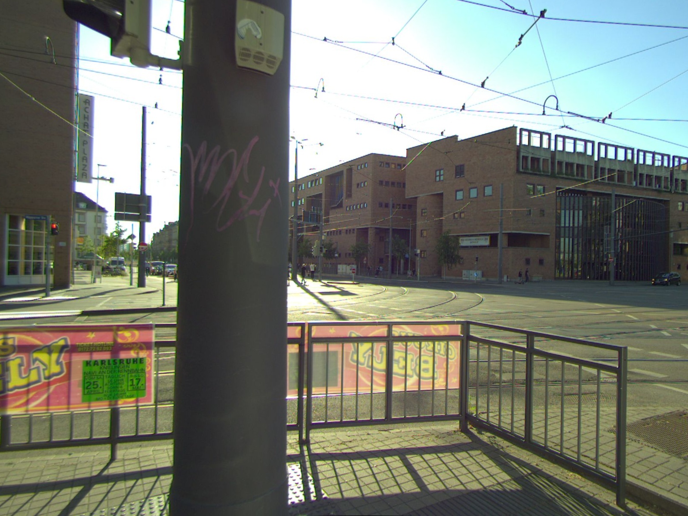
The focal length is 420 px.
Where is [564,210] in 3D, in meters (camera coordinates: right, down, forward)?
(31.74, -6.51, 59.38)

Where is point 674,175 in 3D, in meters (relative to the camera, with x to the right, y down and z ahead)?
(54.85, -13.15, 67.57)

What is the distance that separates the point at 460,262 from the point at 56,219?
167ft

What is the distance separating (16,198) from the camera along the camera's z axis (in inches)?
913

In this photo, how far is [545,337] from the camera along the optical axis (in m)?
9.04

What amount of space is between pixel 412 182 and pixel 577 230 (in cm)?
2639

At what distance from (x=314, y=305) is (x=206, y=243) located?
43.3ft

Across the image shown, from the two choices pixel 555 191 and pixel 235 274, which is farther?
pixel 555 191

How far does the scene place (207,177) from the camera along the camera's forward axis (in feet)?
5.53

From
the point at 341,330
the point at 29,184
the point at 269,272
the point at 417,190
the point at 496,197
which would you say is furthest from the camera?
the point at 417,190

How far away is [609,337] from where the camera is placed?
931cm

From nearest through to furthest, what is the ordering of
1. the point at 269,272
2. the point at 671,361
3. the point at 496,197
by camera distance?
the point at 269,272 < the point at 671,361 < the point at 496,197

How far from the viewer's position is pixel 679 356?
7.26 meters

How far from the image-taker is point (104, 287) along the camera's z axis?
23600 mm

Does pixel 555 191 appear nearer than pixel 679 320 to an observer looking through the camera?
No

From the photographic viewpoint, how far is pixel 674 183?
67.6 metres

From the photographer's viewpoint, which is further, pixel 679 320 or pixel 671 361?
pixel 679 320

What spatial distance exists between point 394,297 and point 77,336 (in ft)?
41.1

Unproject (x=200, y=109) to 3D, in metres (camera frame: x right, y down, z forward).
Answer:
(-0.57, -0.57, 1.72)

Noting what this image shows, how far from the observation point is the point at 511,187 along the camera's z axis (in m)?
56.2

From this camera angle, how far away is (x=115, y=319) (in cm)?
1086

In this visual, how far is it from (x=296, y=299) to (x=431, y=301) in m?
5.50

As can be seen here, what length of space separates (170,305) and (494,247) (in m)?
51.5
